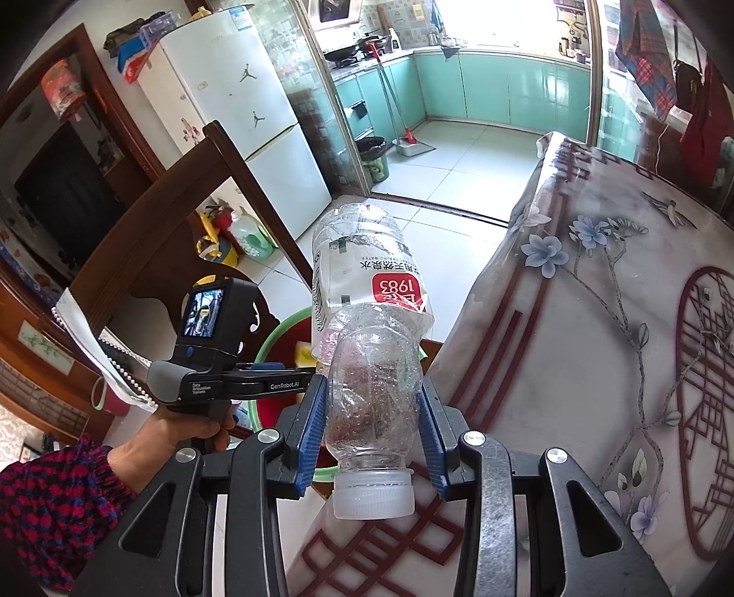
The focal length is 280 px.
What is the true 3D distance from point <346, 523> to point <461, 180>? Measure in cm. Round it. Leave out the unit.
181

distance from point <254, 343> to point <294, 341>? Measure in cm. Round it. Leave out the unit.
11

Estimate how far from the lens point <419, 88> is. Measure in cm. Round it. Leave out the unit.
196

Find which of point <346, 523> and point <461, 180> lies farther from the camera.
point <461, 180>

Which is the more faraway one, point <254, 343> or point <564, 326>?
point <254, 343>

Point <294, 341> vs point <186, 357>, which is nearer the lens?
point <186, 357>

